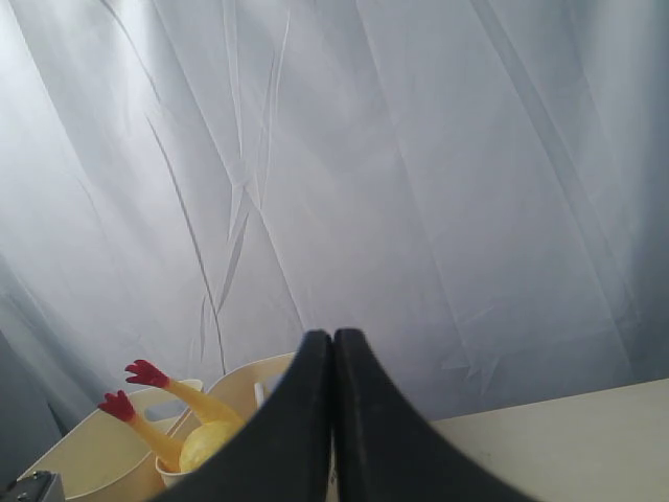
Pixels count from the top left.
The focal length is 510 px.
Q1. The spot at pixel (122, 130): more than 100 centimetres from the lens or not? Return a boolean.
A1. false

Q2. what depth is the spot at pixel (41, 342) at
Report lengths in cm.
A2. 111.1 centimetres

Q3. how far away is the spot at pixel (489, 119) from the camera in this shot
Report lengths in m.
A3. 0.727 metres

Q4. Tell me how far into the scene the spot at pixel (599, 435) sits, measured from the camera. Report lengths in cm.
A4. 59.3 centimetres

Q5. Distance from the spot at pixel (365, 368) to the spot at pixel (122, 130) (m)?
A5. 0.847 metres

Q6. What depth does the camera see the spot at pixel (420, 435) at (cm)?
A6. 7.4 centimetres

